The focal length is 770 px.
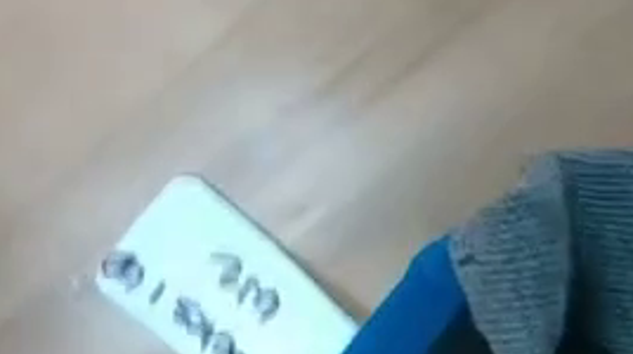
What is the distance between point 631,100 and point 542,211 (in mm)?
33

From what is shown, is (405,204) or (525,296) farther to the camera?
(405,204)

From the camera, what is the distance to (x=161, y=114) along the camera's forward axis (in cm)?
13.8

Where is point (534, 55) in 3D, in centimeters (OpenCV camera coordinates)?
(3.4, -1.9, 11.6)

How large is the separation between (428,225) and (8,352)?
0.323 feet

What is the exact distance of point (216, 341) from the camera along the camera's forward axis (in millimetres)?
156

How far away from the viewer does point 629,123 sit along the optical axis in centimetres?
11.6

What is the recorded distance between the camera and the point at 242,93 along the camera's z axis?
0.132m

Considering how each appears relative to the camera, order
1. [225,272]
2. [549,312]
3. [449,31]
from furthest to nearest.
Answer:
[225,272] → [449,31] → [549,312]

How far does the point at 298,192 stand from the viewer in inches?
5.40

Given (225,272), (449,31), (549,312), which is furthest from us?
(225,272)

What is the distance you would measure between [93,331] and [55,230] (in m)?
0.024

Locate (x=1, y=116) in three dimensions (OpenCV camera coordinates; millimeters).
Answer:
(-55, -10, 147)

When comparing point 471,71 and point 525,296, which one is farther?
point 471,71

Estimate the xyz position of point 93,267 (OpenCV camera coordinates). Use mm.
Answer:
(-43, 18, 157)

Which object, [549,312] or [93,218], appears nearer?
[549,312]

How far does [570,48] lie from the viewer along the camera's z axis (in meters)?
0.114

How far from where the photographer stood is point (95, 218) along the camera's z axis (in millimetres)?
151

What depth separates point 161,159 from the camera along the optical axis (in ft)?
0.465

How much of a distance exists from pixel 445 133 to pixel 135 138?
0.180 feet

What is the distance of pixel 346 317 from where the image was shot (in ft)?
0.474

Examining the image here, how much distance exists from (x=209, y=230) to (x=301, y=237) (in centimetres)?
1.8
